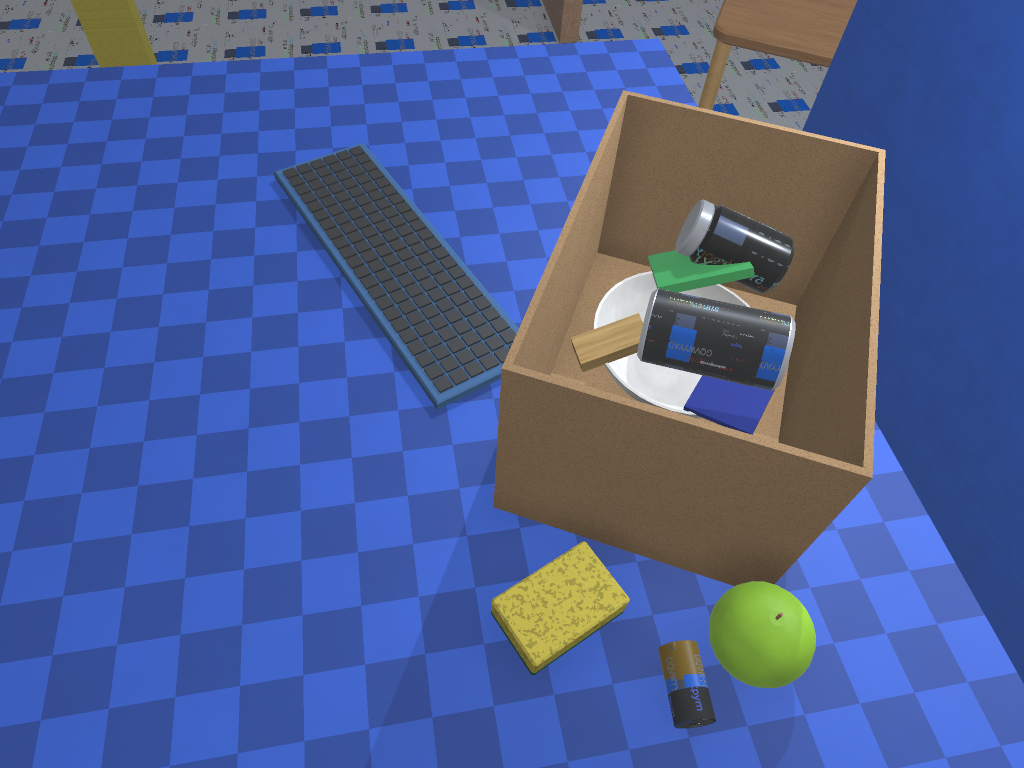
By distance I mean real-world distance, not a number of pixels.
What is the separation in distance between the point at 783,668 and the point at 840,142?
48.7cm

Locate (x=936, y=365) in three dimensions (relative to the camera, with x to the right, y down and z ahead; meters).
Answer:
(0.683, -0.030, 1.168)

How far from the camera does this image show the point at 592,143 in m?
1.046

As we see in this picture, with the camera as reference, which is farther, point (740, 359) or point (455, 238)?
point (455, 238)

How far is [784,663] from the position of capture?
0.559 meters

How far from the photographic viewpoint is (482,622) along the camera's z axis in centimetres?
63.2

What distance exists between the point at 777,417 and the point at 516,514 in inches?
11.91

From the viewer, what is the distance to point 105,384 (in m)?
0.760

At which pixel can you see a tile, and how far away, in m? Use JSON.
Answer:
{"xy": [693, 274], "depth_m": 0.728}

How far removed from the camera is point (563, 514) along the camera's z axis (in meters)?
0.662

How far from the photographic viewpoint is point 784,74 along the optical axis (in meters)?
2.396

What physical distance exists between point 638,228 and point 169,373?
0.549m

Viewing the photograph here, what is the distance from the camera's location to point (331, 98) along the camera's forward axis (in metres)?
1.081

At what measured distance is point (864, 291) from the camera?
60.5cm

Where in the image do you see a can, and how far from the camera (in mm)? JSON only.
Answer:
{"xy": [716, 339], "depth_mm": 603}

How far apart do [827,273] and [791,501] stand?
32.9cm

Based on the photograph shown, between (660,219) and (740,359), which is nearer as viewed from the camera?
(740,359)

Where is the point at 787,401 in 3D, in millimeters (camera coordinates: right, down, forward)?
(291, 18, 767)

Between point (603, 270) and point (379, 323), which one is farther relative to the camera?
point (603, 270)
